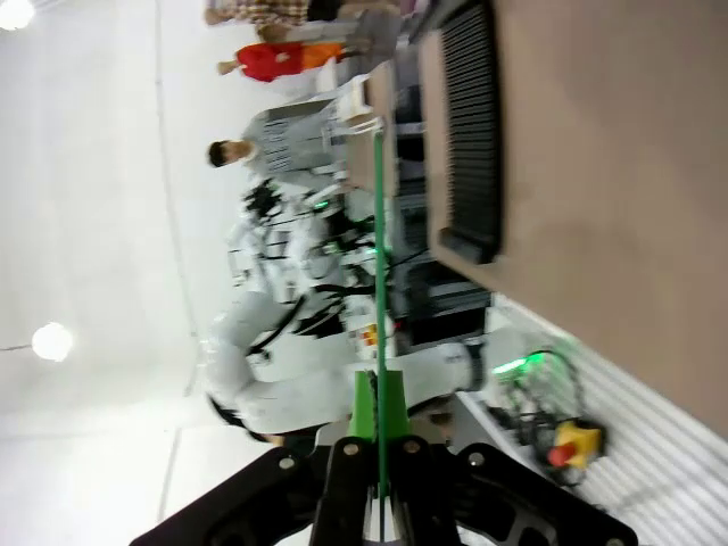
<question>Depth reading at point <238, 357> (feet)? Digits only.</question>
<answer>2.8</answer>
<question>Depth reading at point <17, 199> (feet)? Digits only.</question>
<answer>12.2</answer>
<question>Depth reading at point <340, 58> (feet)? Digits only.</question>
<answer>13.6</answer>
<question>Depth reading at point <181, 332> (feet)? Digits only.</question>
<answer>16.8</answer>
